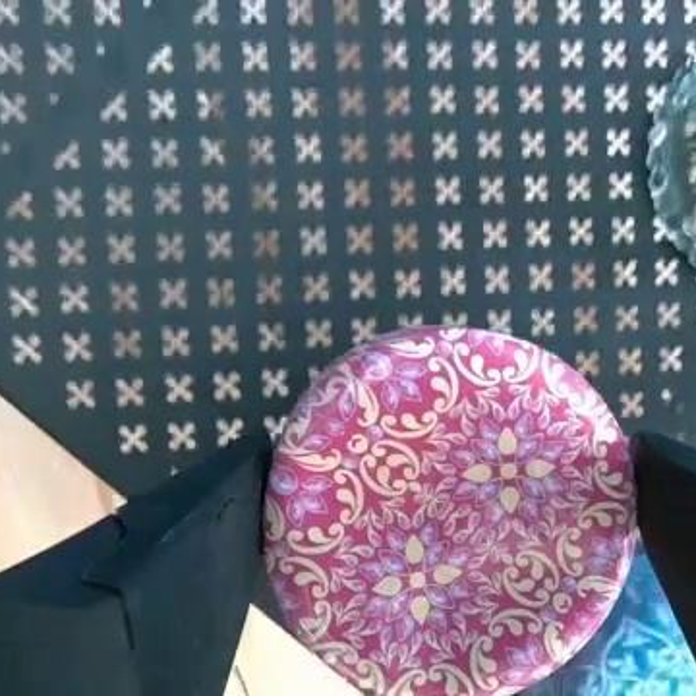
Should someone behind the camera, looking the same way, grab the blue-topped holder near 652,629 with their right or left hand to avoid reaching across their body?
[a] right
[b] left
[a] right
Which vertical edge of the frame is the closest one to the blue-topped holder near 652,629, left or right?
[a] right
[b] left
[a] right
